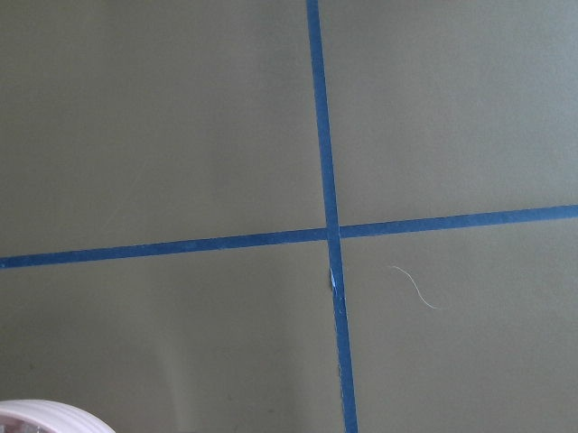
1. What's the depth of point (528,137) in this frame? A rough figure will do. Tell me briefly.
Maybe 13 in.
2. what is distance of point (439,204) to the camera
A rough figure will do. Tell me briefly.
It's about 13 in away.
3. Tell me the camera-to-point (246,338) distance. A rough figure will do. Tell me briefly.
I'd estimate 14 in.
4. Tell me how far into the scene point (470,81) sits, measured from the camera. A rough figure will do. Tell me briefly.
Point (470,81) sits about 14 in away.
